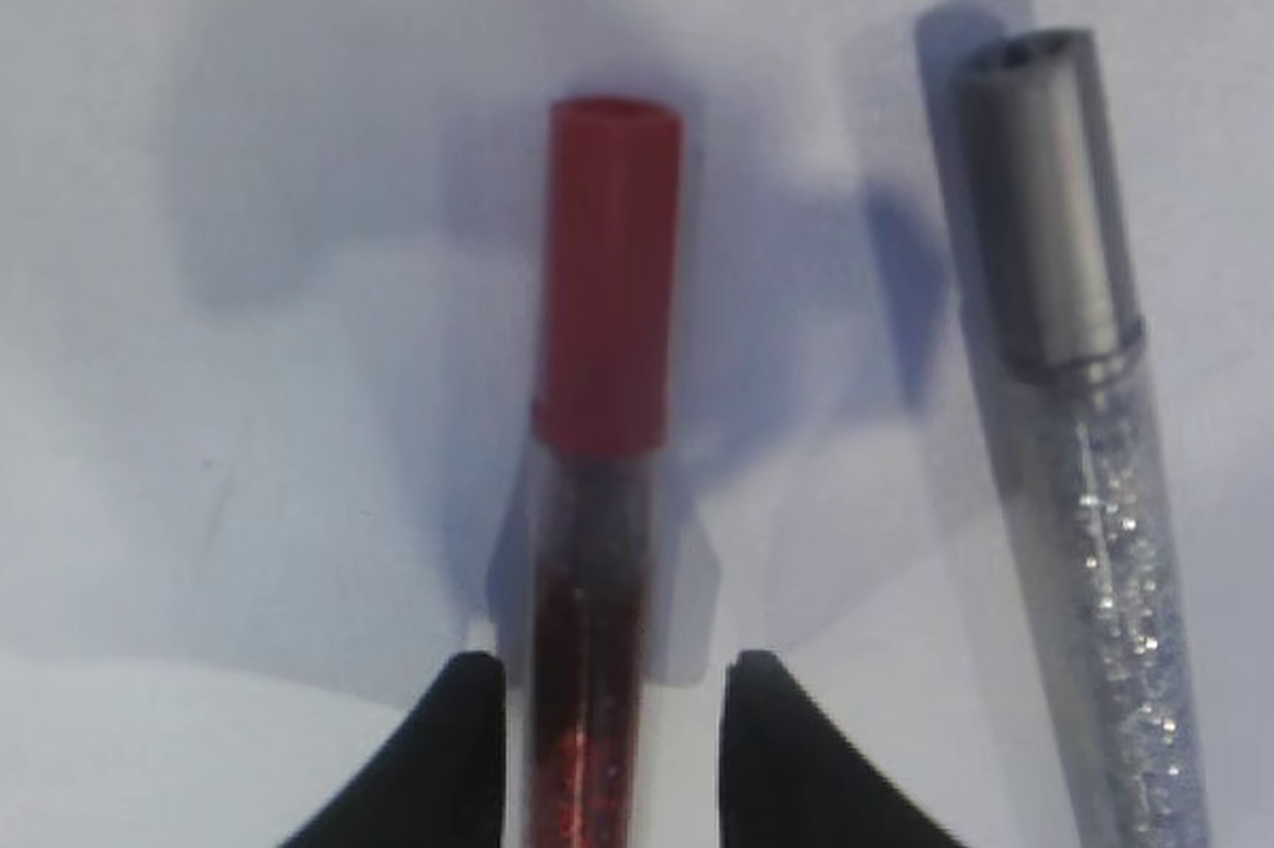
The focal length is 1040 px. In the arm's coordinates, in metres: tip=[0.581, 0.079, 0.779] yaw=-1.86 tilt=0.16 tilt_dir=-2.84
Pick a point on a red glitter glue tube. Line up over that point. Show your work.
Red glitter glue tube: at (615, 147)
Where the gripper would land: (613, 726)
Error right in the image ≈ 0.000 m
Error up in the image ≈ 0.065 m
Image right, in the arm's axes = (cos(yaw), sin(yaw)) = (cos(-1.86), sin(-1.86)) = (-0.285, -0.958)
Image up, in the arm's axes = (-sin(yaw), cos(yaw)) = (0.958, -0.285)
Move = error right × image right + error up × image up = 0.000 × (-0.285, -0.958) + 0.065 × (0.958, -0.285) = (0.062, -0.019) m
New position = tip + move = (0.581, 0.079) + (0.062, -0.019) = (0.643, 0.060) m
Distance to move = √(0.062² + (-0.019)²) = 0.065 m
Lined up before moving (within 0.02 m)? 0.065 ≥ 0.02, so no
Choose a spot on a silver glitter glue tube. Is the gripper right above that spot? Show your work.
Silver glitter glue tube: at (1030, 94)
Where the gripper would land: (613, 726)
Error right in the image ≈ 0.037 m
Error up in the image ≈ 0.068 m
Image right, in the arm's axes = (cos(yaw), sin(yaw)) = (cos(-1.86), sin(-1.86)) = (-0.285, -0.958)
Image up, in the arm's axes = (-sin(yaw), cos(yaw)) = (0.958, -0.285)
Move = error right × image right + error up × image up = 0.037 × (-0.285, -0.958) + 0.068 × (0.958, -0.285) = (0.055, -0.055) m
New position = tip + move = (0.581, 0.079) + (0.055, -0.055) = (0.636, 0.024) m
Distance to move = √(0.055² + (-0.055)²) = 0.078 m
Lined up (within 0.02 m)? 0.078 ≥ 0.02, so no
